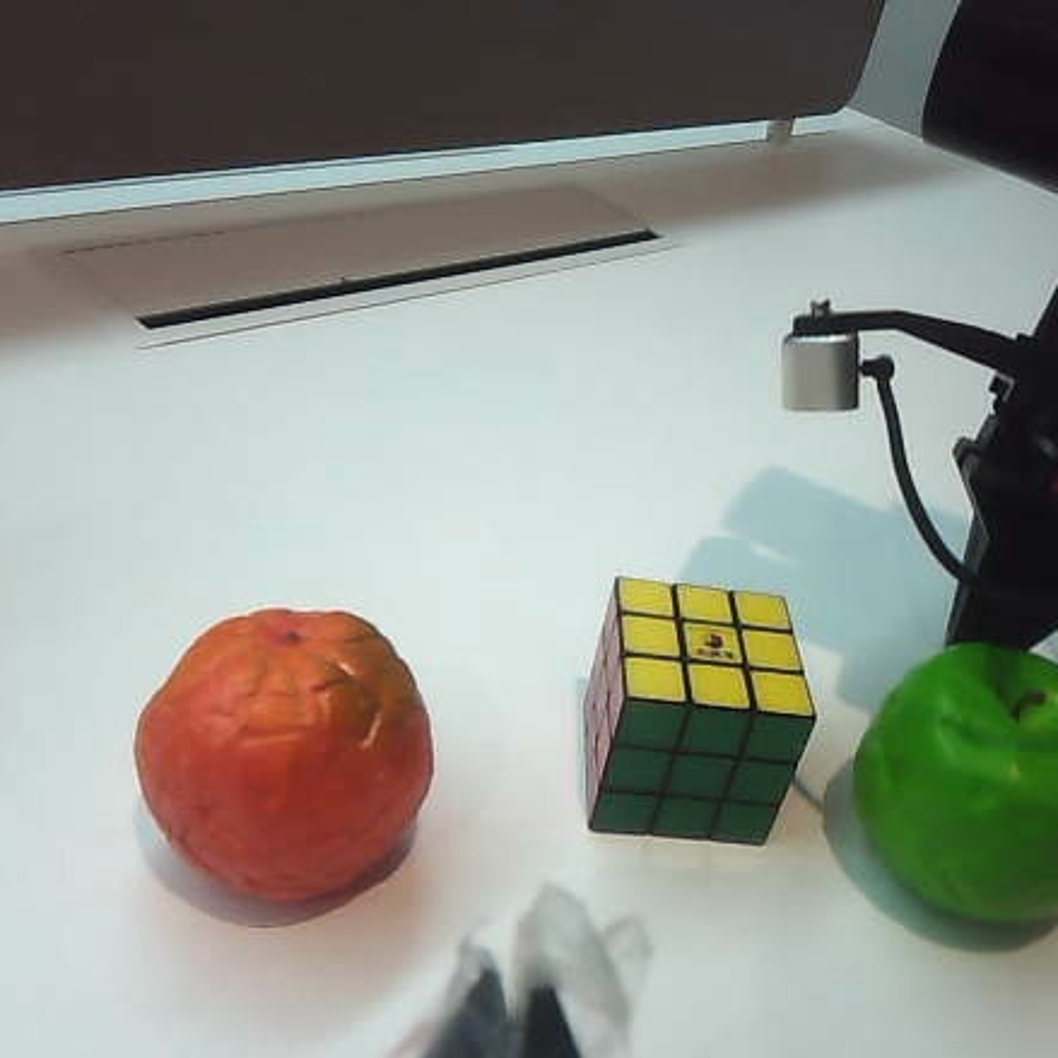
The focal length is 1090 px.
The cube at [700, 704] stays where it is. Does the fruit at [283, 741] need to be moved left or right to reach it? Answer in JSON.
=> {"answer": "right"}
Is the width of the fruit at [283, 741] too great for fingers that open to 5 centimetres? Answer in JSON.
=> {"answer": true}
